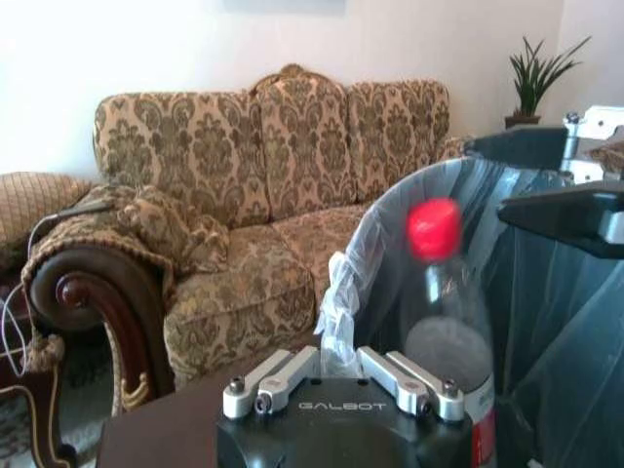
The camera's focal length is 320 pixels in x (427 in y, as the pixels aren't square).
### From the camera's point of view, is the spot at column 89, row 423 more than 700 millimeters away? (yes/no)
Yes.

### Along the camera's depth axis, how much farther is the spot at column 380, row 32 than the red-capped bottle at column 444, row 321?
1875 millimeters.

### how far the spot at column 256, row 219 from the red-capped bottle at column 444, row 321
1457 millimeters.

